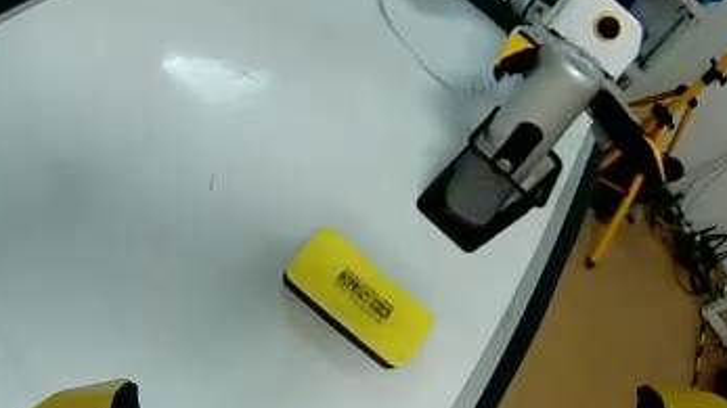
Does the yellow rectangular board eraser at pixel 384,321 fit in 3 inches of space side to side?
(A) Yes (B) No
(A) Yes
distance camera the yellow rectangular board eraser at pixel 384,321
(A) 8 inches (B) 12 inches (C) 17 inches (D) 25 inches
(B) 12 inches
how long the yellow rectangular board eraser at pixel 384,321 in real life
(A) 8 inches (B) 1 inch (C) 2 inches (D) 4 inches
(D) 4 inches
